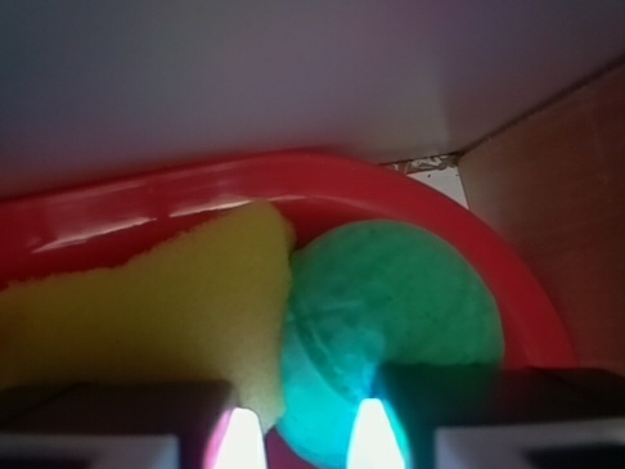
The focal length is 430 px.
Prompt: i need the depth for pixel (400, 131)
Report lengths in m. Just the number.
Response: 0.081

Prompt: What's the depth to pixel (307, 171)? Report lengths in m. Just the number.
Response: 0.078

Prompt: Estimate the distance between the camera and pixel (99, 189). Report lengths in m. Just the number.
Response: 0.069

Prompt: Tell me the distance between pixel (400, 131) and pixel (557, 215). Report lengths in m. Just the number.
Response: 0.036

Prompt: Estimate how far pixel (125, 188) lies from pixel (99, 189) in the physical scene. Report lengths in m. Just the number.
Response: 0.004

